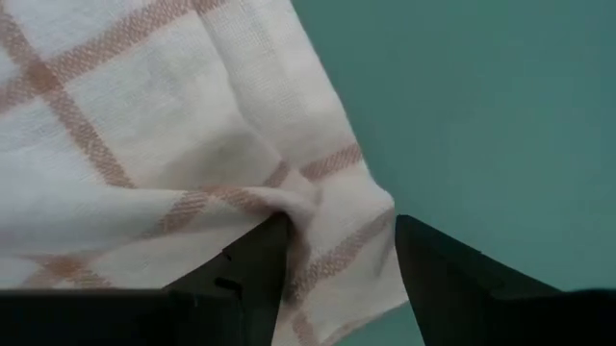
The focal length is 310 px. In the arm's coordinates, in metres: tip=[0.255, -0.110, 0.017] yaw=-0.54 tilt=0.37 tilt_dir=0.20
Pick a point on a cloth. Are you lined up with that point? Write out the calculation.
Cloth: at (294, 207)
Going straight down, the gripper lands at: (322, 214)
Gap right in the picture ≈ -0.016 m
Gap up in the picture ≈ 0.007 m
Picture right, in the arm's axes = (cos(yaw), sin(yaw)) = (cos(-0.54), sin(-0.54)) = (0.858, -0.514)
Picture up, in the arm's axes = (-sin(yaw), cos(yaw)) = (0.514, 0.858)
Move = gap right · picture right + gap up · picture up = -0.016 · (0.858, -0.514) + 0.007 · (0.514, 0.858) = (-0.010, 0.014) m
New position = tip + move = (0.255, -0.110) + (-0.010, 0.014) = (0.245, -0.096) m
Length of the move = √((-0.010)² + 0.014²) = 0.017 m
Lined up (within 0.02 m)? 0.017 < 0.02, so yes
